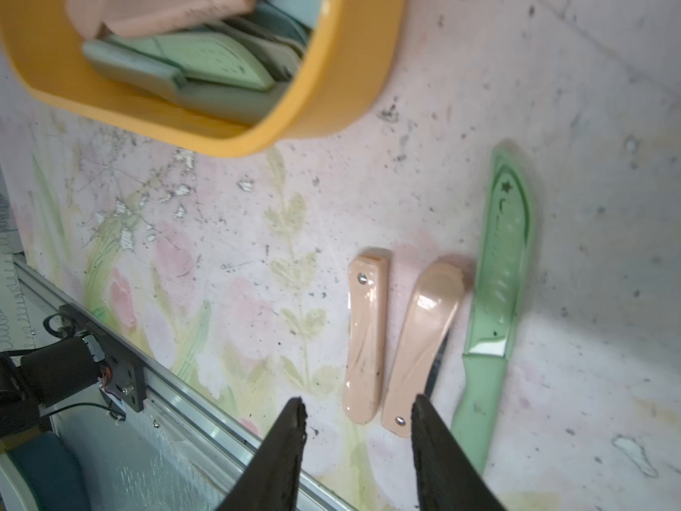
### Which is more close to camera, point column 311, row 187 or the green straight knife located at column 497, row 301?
The green straight knife located at column 497, row 301, by the look of it.

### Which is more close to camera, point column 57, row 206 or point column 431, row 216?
Point column 431, row 216, by the look of it.

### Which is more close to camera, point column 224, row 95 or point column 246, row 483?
Point column 246, row 483, by the look of it.

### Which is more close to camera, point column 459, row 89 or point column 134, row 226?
Point column 459, row 89, by the look of it.

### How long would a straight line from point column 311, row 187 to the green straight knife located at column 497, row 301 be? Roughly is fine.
Straight line: 110 millimetres.

